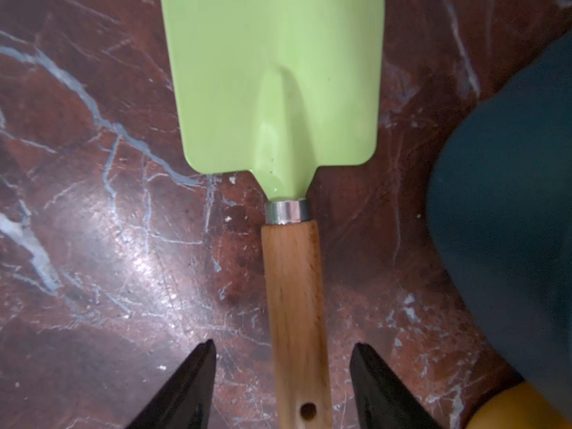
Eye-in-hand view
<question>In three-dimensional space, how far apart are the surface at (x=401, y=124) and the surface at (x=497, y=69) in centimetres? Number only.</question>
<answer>4.6</answer>
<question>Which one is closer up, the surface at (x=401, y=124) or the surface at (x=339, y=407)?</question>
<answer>surface at (x=401, y=124)</answer>
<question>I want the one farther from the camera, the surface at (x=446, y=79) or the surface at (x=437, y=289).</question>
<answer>surface at (x=437, y=289)</answer>
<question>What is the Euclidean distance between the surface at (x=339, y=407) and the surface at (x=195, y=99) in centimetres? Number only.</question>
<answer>16.4</answer>
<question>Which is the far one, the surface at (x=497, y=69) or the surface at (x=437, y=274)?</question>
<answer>surface at (x=437, y=274)</answer>
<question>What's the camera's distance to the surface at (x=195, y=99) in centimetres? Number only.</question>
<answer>8.1</answer>
